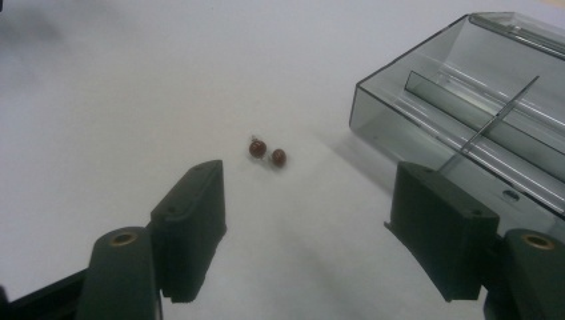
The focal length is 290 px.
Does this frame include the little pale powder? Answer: no
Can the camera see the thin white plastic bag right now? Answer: no
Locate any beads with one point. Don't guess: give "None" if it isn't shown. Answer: 257,148
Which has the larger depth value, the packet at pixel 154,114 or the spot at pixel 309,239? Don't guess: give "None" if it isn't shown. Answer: None
